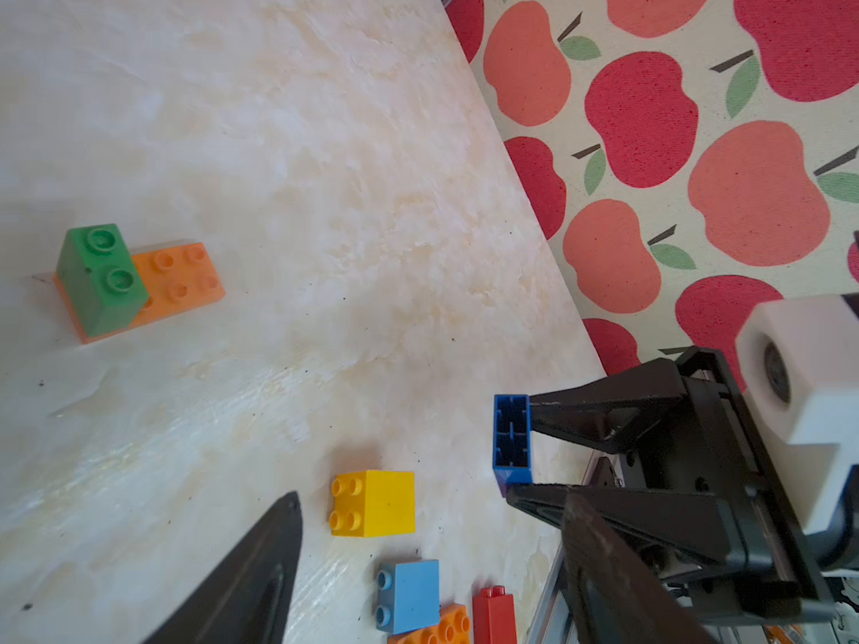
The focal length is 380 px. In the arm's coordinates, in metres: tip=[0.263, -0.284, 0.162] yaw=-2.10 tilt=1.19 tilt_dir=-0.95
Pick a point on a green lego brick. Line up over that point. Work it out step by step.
Green lego brick: pixel (98, 274)
Spot straight below the gripper: (209, 525)
Error right in the picture ≈ -0.079 m
Error up in the picture ≈ 0.076 m
Picture right, in the arm's axes = (cos(yaw), sin(yaw)) = (cos(-2.10), sin(-2.10)) = (-0.505, -0.863)
Picture up, in the arm's axes = (-sin(yaw), cos(yaw)) = (0.863, -0.505)
Move = error right · picture right + error up · picture up = -0.079 · (-0.505, -0.863) + 0.076 · (0.863, -0.505) = (0.105, 0.030) m
New position = tip + move = (0.263, -0.284) + (0.105, 0.030) = (0.368, -0.254) m
Length of the move = √(0.105² + 0.030²) = 0.109 m
Lined up already (within 0.02 m)? 0.109 ≥ 0.02, so no
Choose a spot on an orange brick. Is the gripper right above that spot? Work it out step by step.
Orange brick: pixel (178, 274)
Spot straight below the gripper: (209, 525)
Error right in the picture ≈ -0.052 m
Error up in the picture ≈ 0.104 m
Picture right, in the arm's axes = (cos(yaw), sin(yaw)) = (cos(-2.10), sin(-2.10)) = (-0.505, -0.863)
Picture up, in the arm's axes = (-sin(yaw), cos(yaw)) = (0.863, -0.505)
Move = error right · picture right + error up · picture up = -0.052 · (-0.505, -0.863) + 0.104 · (0.863, -0.505) = (0.116, -0.008) m
New position = tip + move = (0.263, -0.284) + (0.116, -0.008) = (0.379, -0.292) m
Length of the move = √(0.116² + (-0.008)²) = 0.116 m
Lined up (within 0.02 m)? 0.116 ≥ 0.02, so no
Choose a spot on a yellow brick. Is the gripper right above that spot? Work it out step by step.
Yellow brick: pixel (372, 495)
Spot straight below the gripper: (209, 525)
Error right in the picture ≈ 0.073 m
Error up in the picture ≈ 0.016 m
Picture right, in the arm's axes = (cos(yaw), sin(yaw)) = (cos(-2.10), sin(-2.10)) = (-0.505, -0.863)
Picture up, in the arm's axes = (-sin(yaw), cos(yaw)) = (0.863, -0.505)
Move = error right · picture right + error up · picture up = 0.073 · (-0.505, -0.863) + 0.016 · (0.863, -0.505) = (-0.023, -0.071) m
New position = tip + move = (0.263, -0.284) + (-0.023, -0.071) = (0.240, -0.355) m
Length of the move = √((-0.023)² + (-0.071)²) = 0.075 m
Lined up (within 0.02 m)? 0.075 ≥ 0.02, so no
